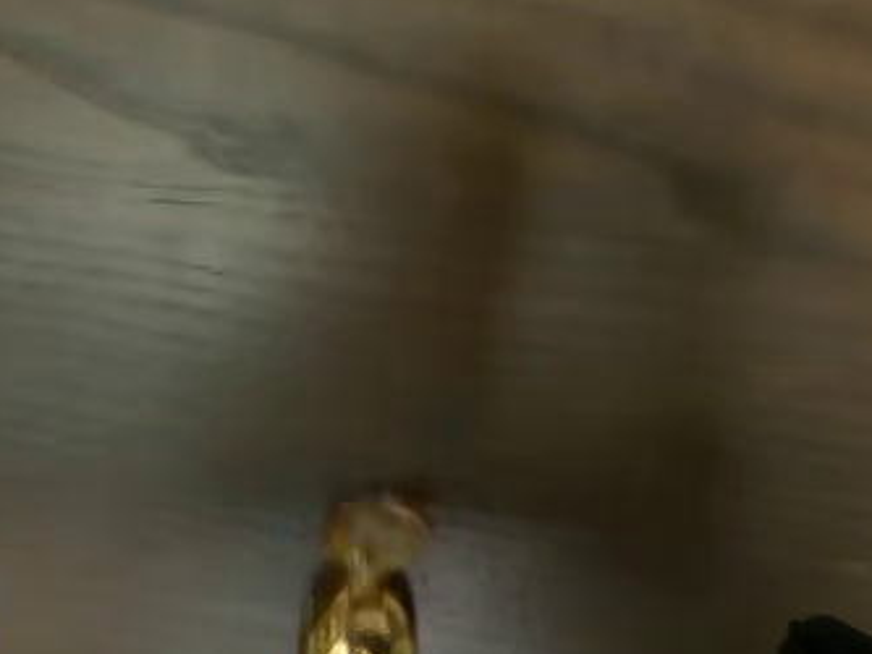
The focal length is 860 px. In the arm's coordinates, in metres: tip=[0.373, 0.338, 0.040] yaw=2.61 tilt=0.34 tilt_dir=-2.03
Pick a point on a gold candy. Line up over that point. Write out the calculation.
Gold candy: at (360, 636)
Going straight down, the gripper lands at: (398, 478)
Gap right in the image ≈ -0.005 m
Gap up in the image ≈ -0.025 m
Image right, in the arm's axes = (cos(yaw), sin(yaw)) = (cos(2.61), sin(2.61)) = (-0.862, 0.507)
Image up, in the arm's axes = (-sin(yaw), cos(yaw)) = (-0.507, -0.862)
Move = gap right · image right + gap up · image up = -0.005 · (-0.862, 0.507) + (-0.025) · (-0.507, -0.862) = (0.017, 0.019) m
Target = tip + move = (0.373, 0.338) + (0.017, 0.019) = (0.390, 0.357) m
Length of the move = √(0.017² + 0.019²) = 0.025 m
Lined up before the move (within 0.02 m)? 0.025 ≥ 0.02, so no
